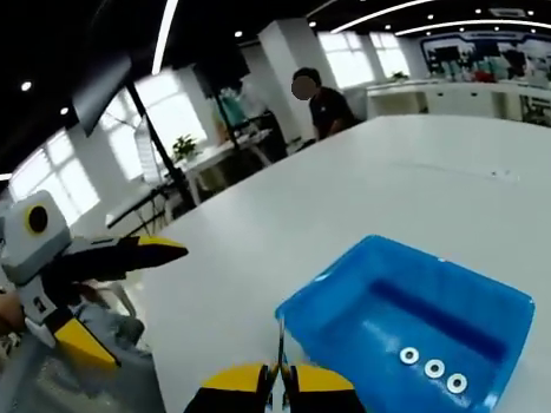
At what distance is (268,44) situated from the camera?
351.4cm

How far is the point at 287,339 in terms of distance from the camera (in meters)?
0.213

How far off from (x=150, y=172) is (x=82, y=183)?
141.99 inches

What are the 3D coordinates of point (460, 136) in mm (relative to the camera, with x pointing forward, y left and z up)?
(539, -512, 219)

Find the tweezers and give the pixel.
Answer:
(279,353)

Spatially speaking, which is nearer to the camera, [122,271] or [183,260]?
[122,271]

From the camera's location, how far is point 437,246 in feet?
0.805

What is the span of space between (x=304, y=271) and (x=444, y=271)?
173mm

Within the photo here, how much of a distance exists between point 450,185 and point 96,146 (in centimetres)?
441.7

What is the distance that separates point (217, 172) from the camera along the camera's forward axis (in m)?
2.916

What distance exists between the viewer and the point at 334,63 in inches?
176.38

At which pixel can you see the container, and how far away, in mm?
(486,306), 122 mm

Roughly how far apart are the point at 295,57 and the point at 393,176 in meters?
3.640

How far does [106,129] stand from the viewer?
10.701ft

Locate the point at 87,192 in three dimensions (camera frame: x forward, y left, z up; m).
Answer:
(3.265, 3.068, 0.349)

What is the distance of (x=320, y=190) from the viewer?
508 millimetres

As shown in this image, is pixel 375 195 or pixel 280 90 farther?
pixel 280 90

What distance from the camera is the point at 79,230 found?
3260mm

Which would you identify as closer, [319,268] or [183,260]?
[319,268]
